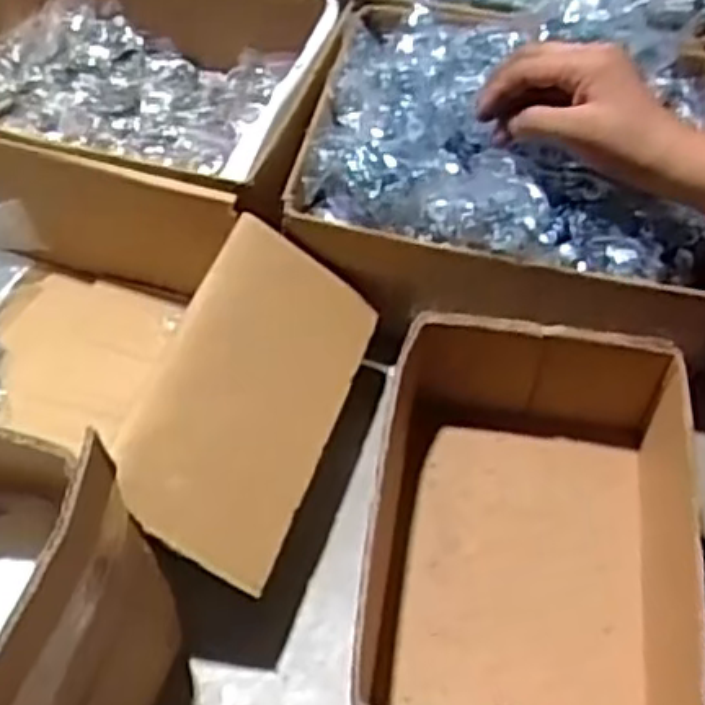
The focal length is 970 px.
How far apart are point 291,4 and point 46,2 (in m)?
0.220

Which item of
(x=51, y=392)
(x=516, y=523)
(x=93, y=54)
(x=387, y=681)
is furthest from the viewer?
(x=93, y=54)

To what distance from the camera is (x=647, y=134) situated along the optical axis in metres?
0.598

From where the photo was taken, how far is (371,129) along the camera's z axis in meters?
0.678

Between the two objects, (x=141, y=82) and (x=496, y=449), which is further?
(x=141, y=82)

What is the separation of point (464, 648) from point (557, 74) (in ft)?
1.174

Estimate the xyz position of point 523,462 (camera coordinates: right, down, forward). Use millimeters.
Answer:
(112, 72, 644)

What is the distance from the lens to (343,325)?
0.661 metres

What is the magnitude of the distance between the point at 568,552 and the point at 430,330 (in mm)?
161

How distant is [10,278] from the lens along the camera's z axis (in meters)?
0.752

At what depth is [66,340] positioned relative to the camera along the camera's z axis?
0.741 metres

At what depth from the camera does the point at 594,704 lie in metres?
0.560

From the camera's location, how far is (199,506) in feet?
1.810

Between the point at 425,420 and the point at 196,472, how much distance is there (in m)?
0.164

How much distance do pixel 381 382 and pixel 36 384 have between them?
25.6 centimetres

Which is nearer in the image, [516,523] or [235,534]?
[235,534]

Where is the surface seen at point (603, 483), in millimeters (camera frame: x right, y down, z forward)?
(162, 84, 636)

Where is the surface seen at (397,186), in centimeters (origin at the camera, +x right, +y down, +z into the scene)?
(3.0, -11.2, 65.3)

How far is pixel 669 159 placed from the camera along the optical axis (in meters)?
0.603

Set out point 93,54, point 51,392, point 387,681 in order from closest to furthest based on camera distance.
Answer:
1. point 387,681
2. point 51,392
3. point 93,54

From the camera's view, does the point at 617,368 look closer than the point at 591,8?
Yes

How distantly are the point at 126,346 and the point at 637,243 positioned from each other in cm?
38.1

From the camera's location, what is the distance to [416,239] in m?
0.653
